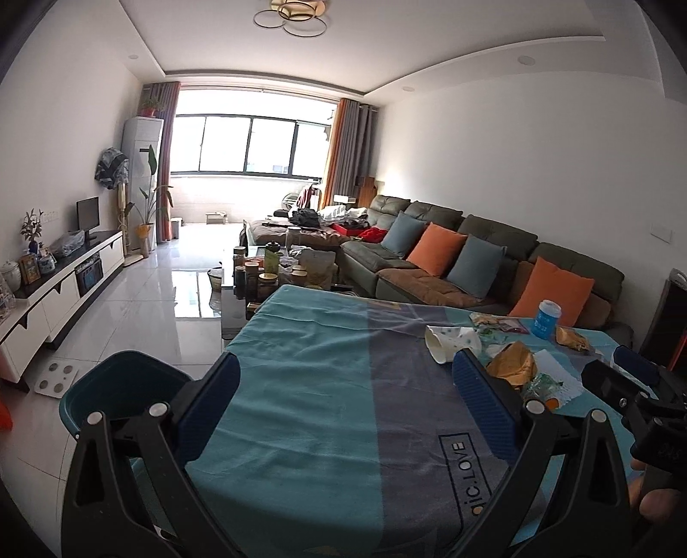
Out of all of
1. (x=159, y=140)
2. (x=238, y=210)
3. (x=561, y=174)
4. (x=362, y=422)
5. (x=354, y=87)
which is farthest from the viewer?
(x=238, y=210)

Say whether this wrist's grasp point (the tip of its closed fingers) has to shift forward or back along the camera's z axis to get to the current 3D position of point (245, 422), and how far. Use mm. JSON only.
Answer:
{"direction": "forward", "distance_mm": 86}

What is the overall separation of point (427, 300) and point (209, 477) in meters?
1.487

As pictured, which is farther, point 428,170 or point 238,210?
point 238,210

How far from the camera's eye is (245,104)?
3728mm

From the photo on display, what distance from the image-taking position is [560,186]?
1365 mm

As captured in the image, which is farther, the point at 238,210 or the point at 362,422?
the point at 238,210

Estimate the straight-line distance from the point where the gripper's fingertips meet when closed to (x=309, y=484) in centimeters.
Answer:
14.4

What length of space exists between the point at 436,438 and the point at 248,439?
189mm

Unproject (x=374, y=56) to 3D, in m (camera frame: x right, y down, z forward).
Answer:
(0.307, -2.347, 2.053)

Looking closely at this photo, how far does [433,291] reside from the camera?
1564 millimetres

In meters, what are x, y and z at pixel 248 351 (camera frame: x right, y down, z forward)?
(-0.129, 0.098, 0.325)

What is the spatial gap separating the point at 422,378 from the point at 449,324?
0.195 metres

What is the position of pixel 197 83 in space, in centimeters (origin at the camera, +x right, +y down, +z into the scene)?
(-212.7, -278.6, 255.1)

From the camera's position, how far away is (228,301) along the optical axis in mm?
1158

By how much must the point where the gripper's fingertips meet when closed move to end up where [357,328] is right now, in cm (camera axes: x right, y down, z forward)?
(1.9, 4.9, 30.1)

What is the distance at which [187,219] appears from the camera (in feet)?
14.051

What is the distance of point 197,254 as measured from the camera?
288.2 cm

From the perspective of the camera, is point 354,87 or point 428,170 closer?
point 428,170

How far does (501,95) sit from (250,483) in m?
2.882

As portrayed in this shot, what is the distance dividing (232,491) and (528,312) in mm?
1580

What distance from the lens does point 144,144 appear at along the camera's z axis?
221.2 centimetres

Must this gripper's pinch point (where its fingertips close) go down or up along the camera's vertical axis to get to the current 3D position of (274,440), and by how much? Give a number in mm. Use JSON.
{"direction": "down", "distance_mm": 117}

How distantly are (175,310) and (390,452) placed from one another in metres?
1.987

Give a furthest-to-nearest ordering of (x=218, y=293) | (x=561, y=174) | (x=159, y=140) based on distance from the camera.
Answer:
(x=159, y=140) → (x=218, y=293) → (x=561, y=174)

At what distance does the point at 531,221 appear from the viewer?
1.628 meters

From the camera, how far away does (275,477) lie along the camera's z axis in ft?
0.549
